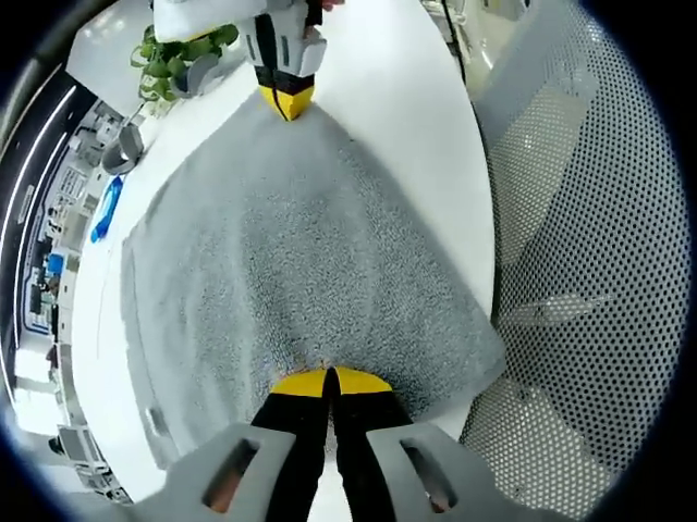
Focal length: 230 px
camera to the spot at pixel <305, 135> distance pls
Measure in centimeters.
17.5cm
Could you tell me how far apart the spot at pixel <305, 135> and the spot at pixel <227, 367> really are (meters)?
0.195m
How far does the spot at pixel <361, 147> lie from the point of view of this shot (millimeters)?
159mm
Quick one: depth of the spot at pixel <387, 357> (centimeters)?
11.2cm
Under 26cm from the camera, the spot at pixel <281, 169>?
yes
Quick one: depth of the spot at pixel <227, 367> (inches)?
5.4in
